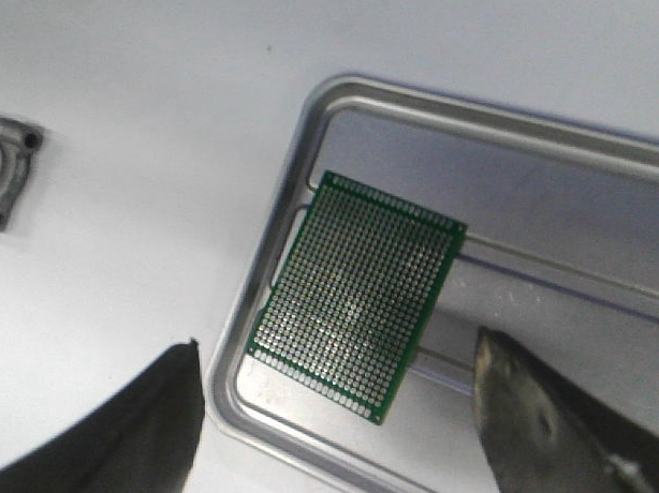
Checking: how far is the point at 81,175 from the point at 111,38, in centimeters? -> 6.9
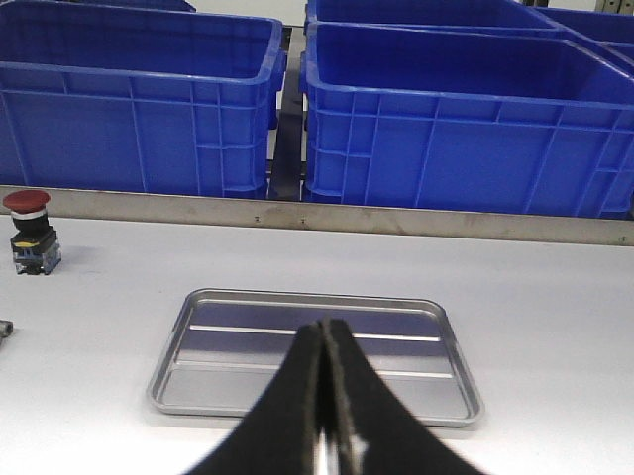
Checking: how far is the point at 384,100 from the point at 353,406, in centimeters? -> 48.2
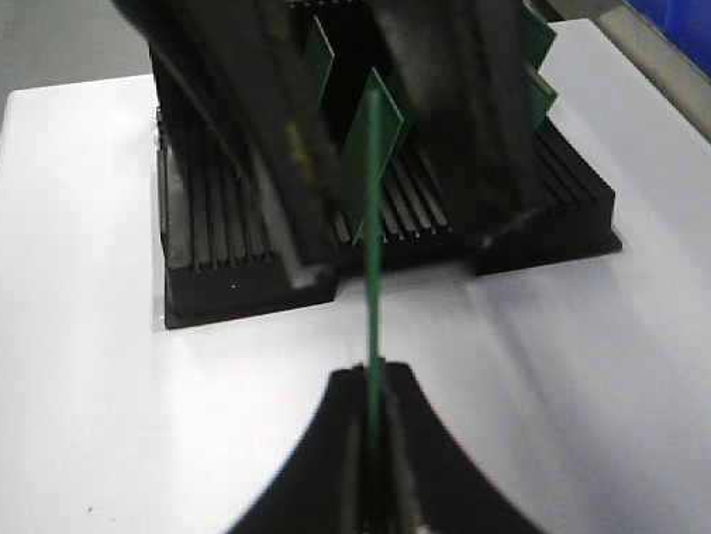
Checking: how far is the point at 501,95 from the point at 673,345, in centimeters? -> 31.7
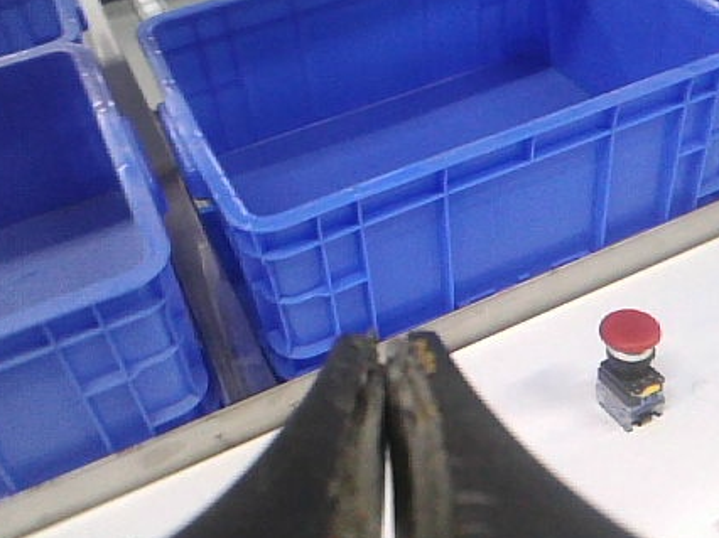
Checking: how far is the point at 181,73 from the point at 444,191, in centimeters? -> 32.3
